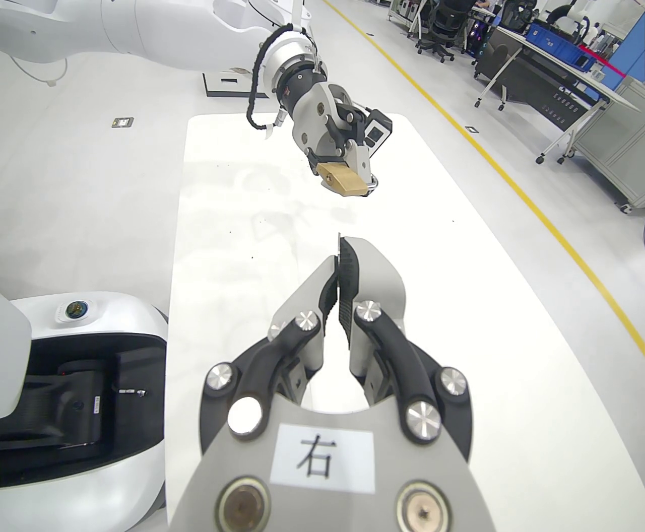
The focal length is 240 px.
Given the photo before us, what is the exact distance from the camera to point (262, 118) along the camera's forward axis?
0.62 m

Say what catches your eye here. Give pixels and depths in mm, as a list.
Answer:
- lock [342,179]: 225 mm

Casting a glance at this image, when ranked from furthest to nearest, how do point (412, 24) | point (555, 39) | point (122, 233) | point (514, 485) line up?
point (412, 24)
point (555, 39)
point (122, 233)
point (514, 485)

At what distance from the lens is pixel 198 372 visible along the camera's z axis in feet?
0.96

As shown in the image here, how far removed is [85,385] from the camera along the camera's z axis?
54.1 centimetres

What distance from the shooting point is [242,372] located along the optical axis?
75 millimetres

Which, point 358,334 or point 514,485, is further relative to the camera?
point 514,485

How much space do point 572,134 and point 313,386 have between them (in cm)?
336.8

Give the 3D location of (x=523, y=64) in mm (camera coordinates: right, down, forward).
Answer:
(2179, -2087, 2428)

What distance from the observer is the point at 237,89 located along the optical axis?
7.010 feet

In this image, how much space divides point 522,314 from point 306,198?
0.43 meters

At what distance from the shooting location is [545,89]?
88.67 inches

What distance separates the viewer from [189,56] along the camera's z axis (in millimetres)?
278

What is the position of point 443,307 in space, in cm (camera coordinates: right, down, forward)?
(18.7, 8.4, 37.7)

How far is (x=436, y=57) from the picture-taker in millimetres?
3694

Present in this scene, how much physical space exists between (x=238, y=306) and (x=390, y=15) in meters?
6.48

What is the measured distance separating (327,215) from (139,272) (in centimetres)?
117.8

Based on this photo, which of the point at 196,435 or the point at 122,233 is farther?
the point at 122,233
